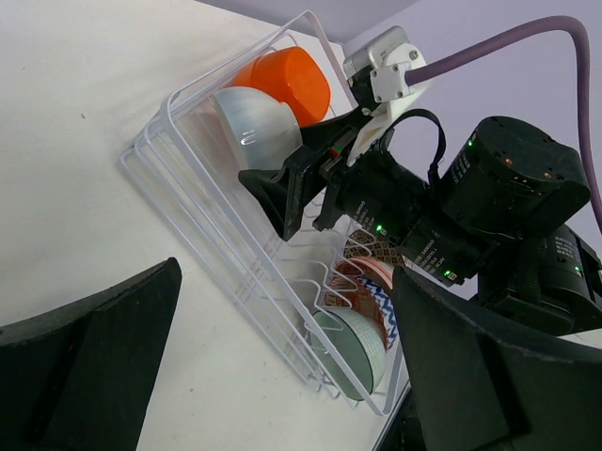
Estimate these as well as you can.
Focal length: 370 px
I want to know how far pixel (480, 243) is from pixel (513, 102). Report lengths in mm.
567 mm

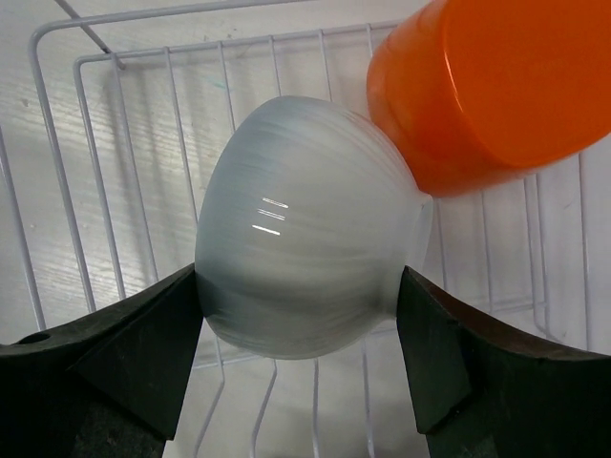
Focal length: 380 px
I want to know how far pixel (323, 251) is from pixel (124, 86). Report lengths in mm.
188 mm

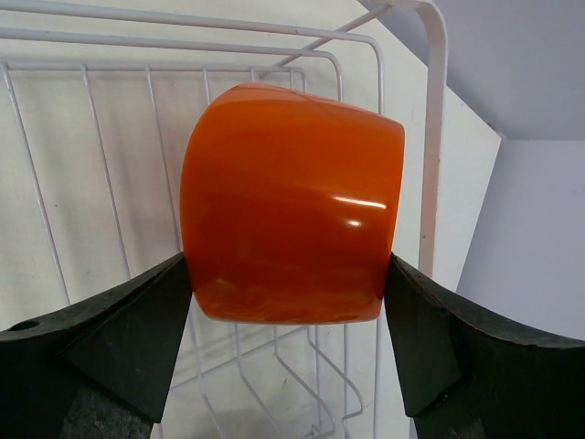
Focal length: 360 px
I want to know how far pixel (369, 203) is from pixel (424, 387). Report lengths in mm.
61 mm

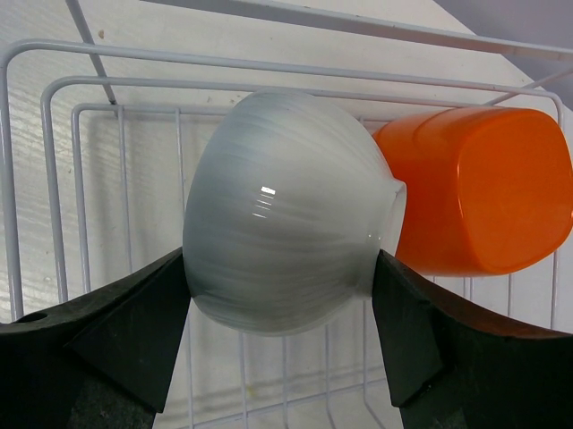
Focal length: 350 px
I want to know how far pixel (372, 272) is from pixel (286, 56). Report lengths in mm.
165 mm

